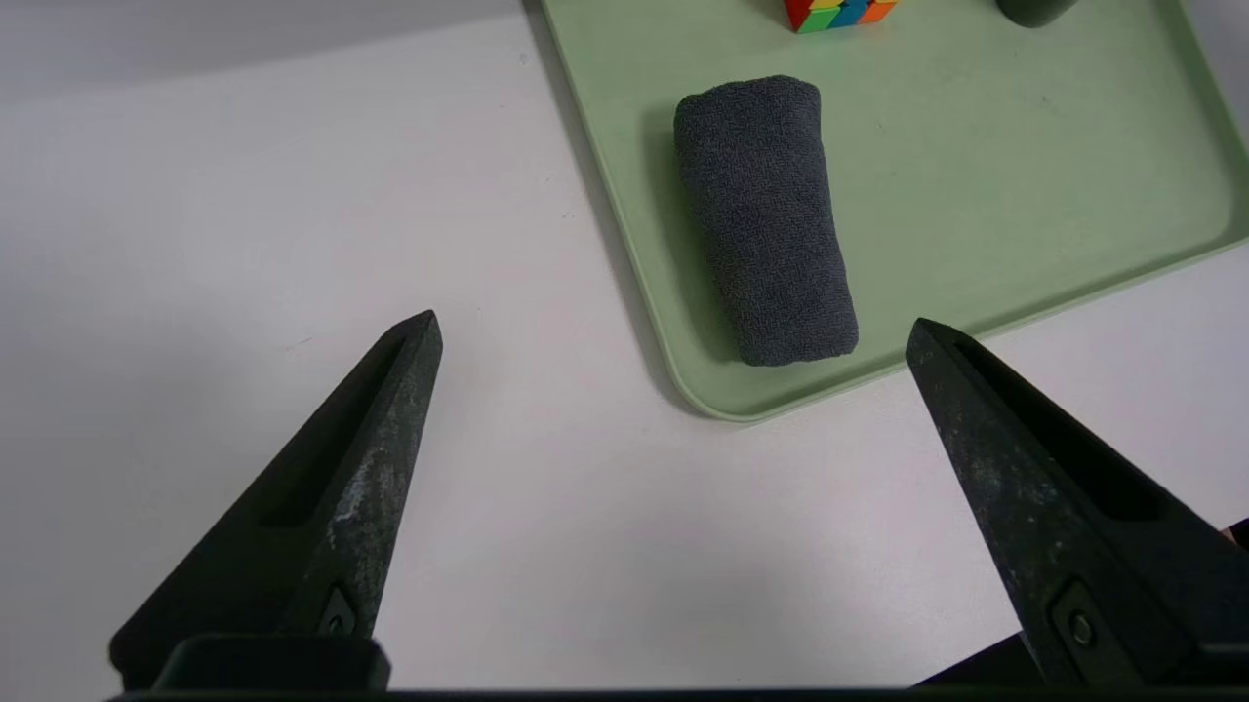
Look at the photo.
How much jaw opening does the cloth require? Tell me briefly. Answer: The cloth is approximately 0.059m in width.
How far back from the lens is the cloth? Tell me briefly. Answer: The picture puts the cloth at a depth of 0.262m.
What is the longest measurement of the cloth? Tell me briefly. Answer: Tip to tip, the cloth measures about 0.126m.
